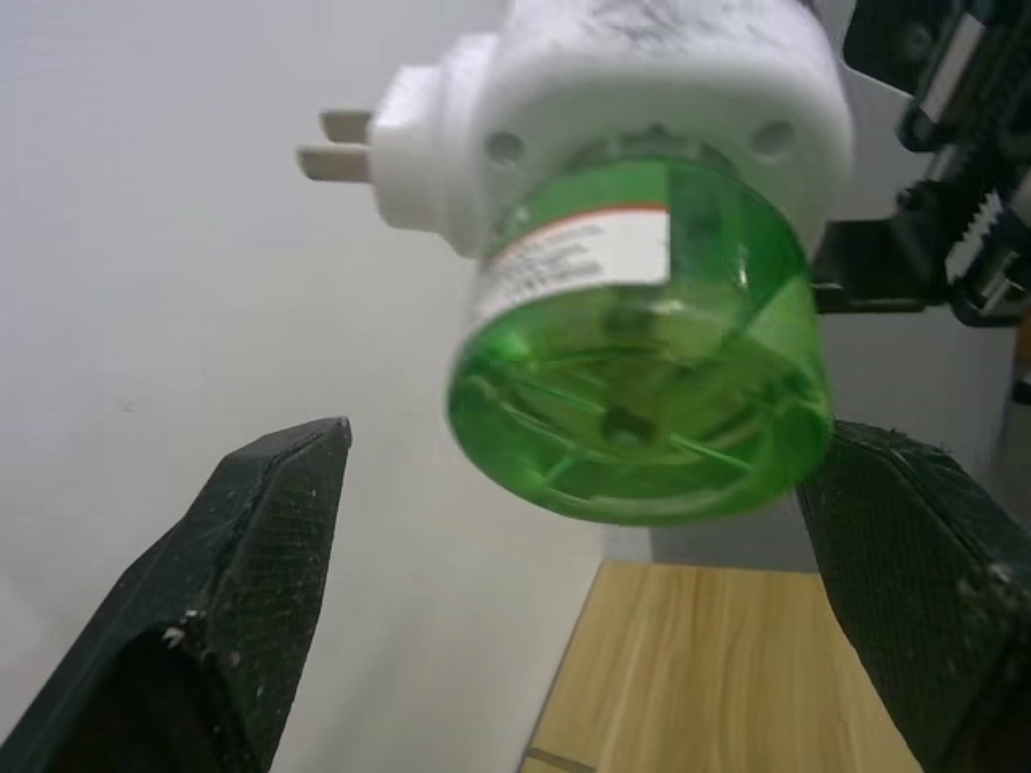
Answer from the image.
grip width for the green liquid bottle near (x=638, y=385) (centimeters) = 4.1
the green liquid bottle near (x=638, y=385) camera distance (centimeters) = 7.0
